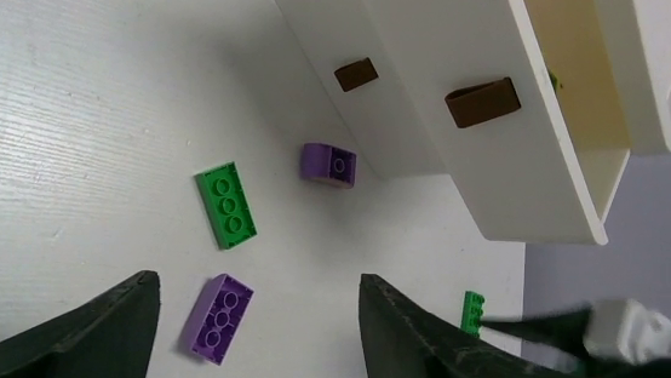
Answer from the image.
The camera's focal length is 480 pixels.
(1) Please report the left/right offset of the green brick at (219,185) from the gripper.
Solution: Just about 0.039 meters left.
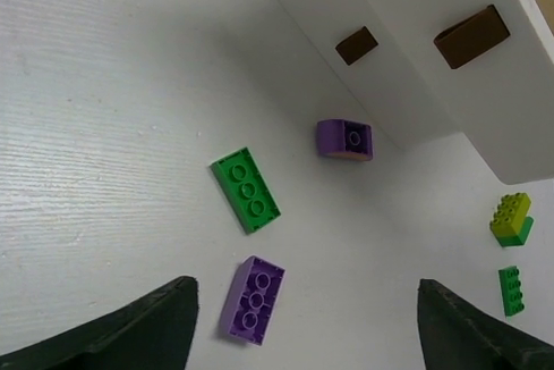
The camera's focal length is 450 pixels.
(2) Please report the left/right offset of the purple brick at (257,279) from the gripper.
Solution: Just about 0.047 meters left.
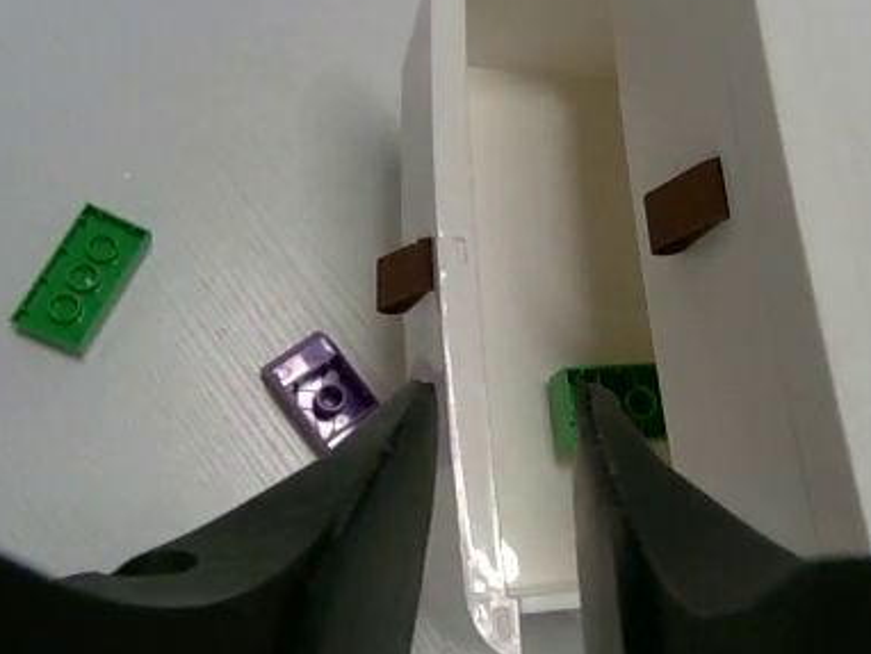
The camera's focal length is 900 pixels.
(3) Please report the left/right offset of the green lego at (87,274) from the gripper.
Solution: Just about 0.202 meters left.
